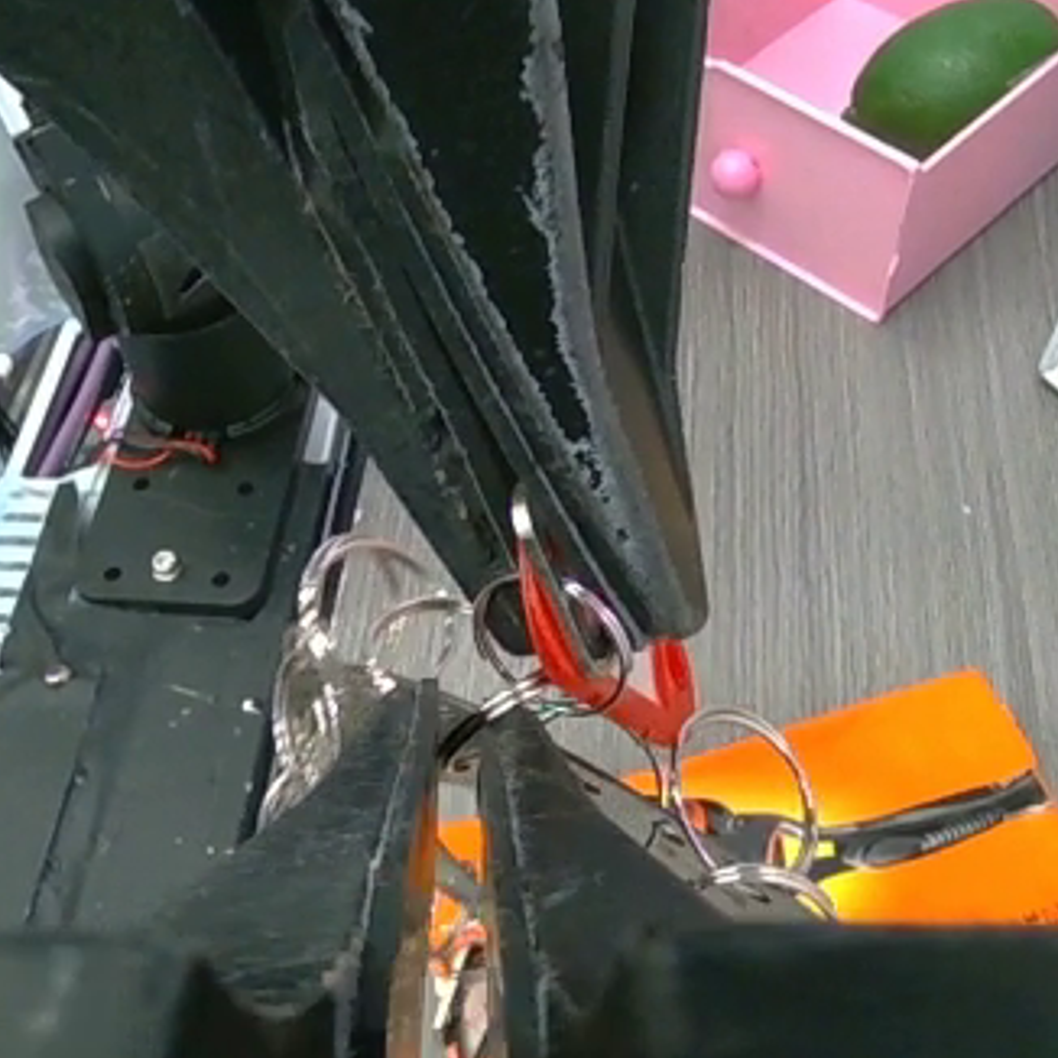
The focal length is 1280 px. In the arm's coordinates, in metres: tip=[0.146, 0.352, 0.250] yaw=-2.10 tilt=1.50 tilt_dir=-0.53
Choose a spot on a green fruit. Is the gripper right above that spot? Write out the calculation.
Green fruit: at (952, 63)
Going straight down, the gripper lands at: (454, 726)
Offset right in the picture ≈ 0.171 m
Offset up in the picture ≈ 0.367 m
Picture right, in the arm's axes = (cos(yaw), sin(yaw)) = (cos(-2.10), sin(-2.10)) = (-0.505, -0.863)
Picture up, in the arm's axes = (-sin(yaw), cos(yaw)) = (0.863, -0.505)
Move = offset right * picture right + offset up * picture up = 0.171 * (-0.505, -0.863) + 0.367 * (0.863, -0.505) = (0.230, -0.333) m
New position = tip + move = (0.146, 0.352) + (0.230, -0.333) = (0.376, 0.019) m
Distance to move = sqrt(0.230^2 + (-0.333)^2) = 0.405 m
Lined up (within 0.02 m)? 0.405 >= 0.02, so no
